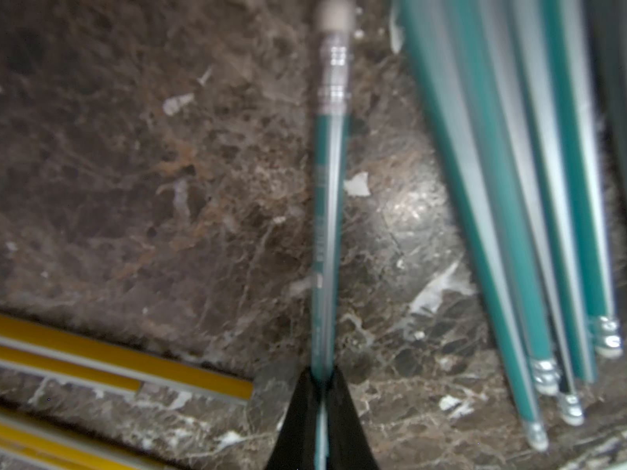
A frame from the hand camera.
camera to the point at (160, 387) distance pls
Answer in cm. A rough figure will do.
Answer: 9 centimetres.
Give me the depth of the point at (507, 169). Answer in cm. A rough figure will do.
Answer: 7 centimetres.
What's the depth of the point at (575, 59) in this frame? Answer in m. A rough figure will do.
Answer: 0.06 metres.
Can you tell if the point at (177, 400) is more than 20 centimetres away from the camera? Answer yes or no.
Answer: No.
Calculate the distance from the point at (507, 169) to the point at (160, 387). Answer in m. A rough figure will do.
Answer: 0.13 metres.
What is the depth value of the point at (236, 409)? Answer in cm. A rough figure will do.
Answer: 10 centimetres.
